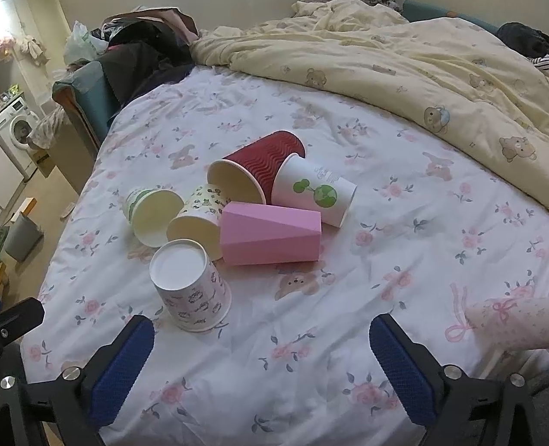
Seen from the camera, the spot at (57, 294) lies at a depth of 256 millimeters.
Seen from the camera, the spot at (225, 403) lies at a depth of 177 millimeters.
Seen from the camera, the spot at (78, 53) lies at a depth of 764 millimeters.
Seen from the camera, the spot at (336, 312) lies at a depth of 222 millimeters.
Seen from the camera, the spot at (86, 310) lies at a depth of 247 millimeters.
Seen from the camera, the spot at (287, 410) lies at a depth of 173 millimeters.
